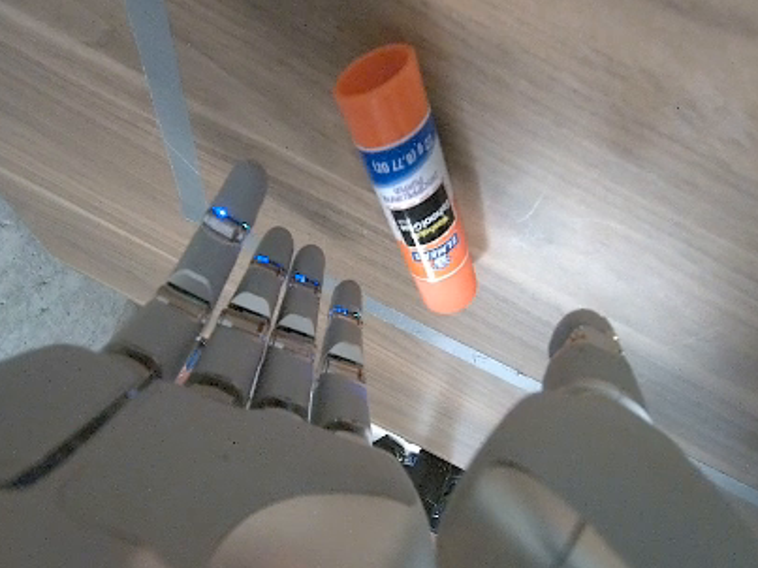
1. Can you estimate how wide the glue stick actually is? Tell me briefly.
roughly 2.5 cm
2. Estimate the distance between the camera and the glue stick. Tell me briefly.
13.7 cm, roughly.
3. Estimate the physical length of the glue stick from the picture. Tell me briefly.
It's 10.2 cm long.
